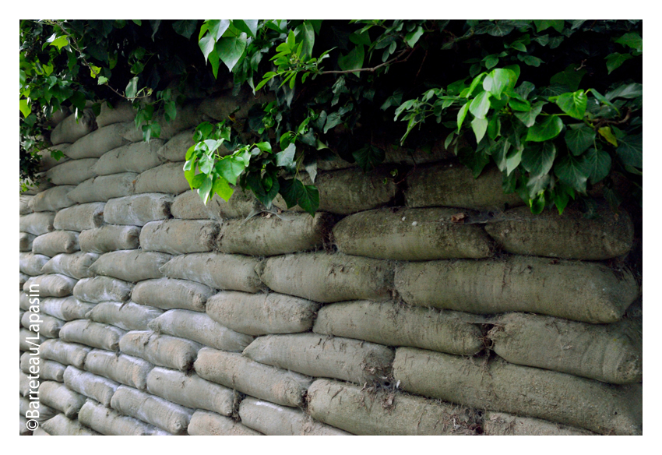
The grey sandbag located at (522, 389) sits 110.7 centimetres from the camera.
